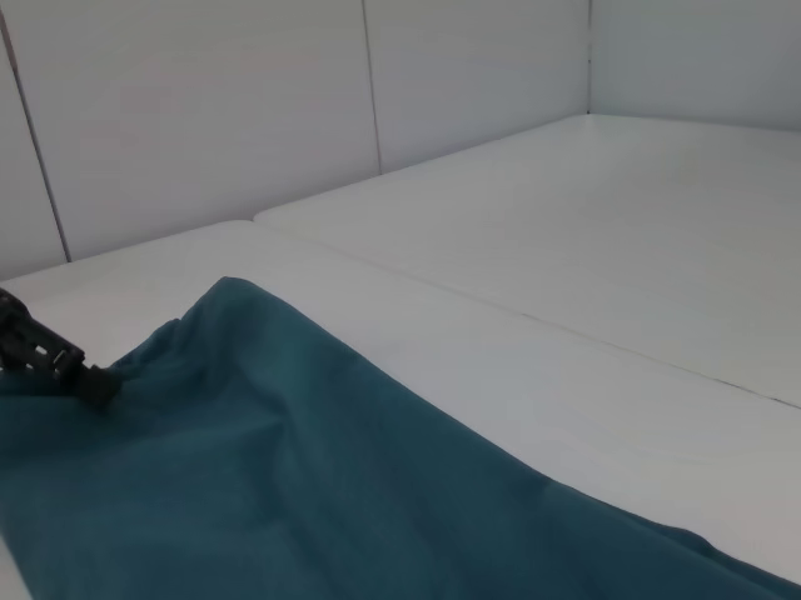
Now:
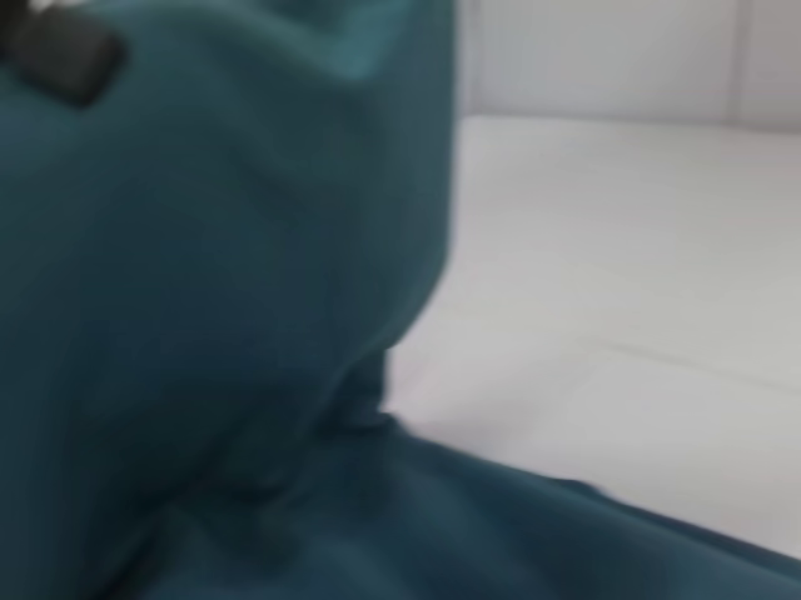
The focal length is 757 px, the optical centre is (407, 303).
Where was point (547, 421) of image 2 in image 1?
[637, 458]
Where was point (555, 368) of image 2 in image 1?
[649, 400]
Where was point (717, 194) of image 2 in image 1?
out of view
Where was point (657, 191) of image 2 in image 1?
[773, 208]
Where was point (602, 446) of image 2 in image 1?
[692, 490]
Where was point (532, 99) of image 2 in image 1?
[646, 98]
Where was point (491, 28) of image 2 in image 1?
[607, 24]
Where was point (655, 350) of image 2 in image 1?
[755, 389]
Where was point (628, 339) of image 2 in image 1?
[728, 374]
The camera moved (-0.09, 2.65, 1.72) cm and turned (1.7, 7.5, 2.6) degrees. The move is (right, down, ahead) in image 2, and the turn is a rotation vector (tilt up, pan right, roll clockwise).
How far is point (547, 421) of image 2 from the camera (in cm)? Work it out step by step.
Match in image 1: (637, 458)
Lens distortion: small
Without the rotation = (637, 458) rotated by (-1.7, -7.5, -2.6) degrees = (540, 468)
Shift in y = 468 - 421 = 47 px
Pixels from centre = 468 - 303 = 165 px
Depth = (focal length × move down - pixels from centre × move ahead) / shift = (757 × 2.65 - 165 × 1.72) / 47 = (2006.05 - 283.8) / 47 = 1722.25 / 47 = 36.6 cm
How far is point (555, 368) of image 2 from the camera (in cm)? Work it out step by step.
Match in image 1: (649, 400)
Lens distortion: small
Without the rotation = (649, 400) rotated by (-1.7, -7.5, -2.6) degrees = (549, 411)
Shift in y = 411 - 368 = 43 px
Pixels from centre = 411 - 303 = 108 px
Depth = (focal length × move down - pixels from centre × move ahead) / shift = (757 × 2.65 - 108 × 1.72) / 43 = (2006.05 - 185.76) / 43 = 1820.29 / 43 = 42.3 cm
